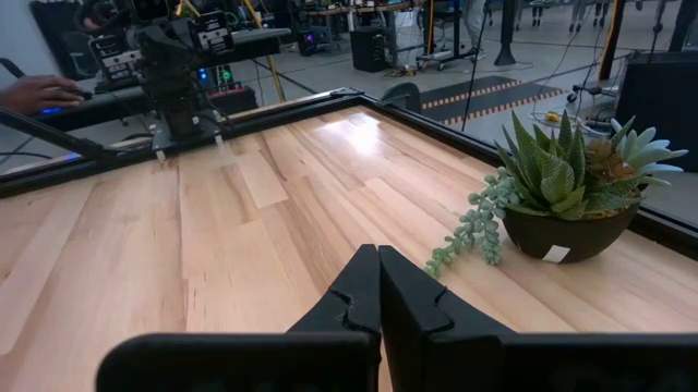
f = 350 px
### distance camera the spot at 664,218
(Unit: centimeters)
Approx. 30.4 cm

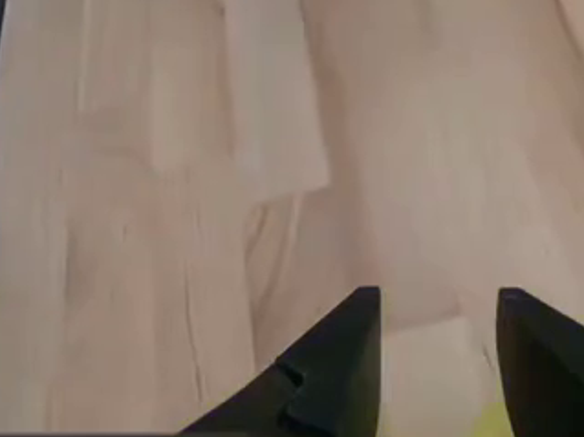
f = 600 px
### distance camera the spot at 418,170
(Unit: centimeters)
Approx. 27.9 cm

